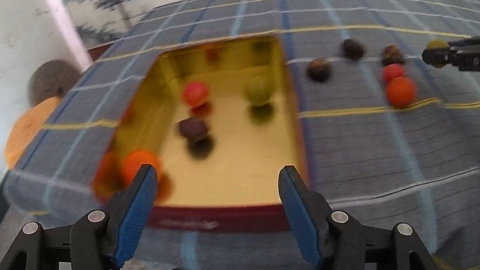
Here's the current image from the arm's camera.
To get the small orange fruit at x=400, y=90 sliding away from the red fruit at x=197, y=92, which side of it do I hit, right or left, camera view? Left
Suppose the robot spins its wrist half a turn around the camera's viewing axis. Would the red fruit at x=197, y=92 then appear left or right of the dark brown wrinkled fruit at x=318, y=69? Right
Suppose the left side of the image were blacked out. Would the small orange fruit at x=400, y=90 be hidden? No
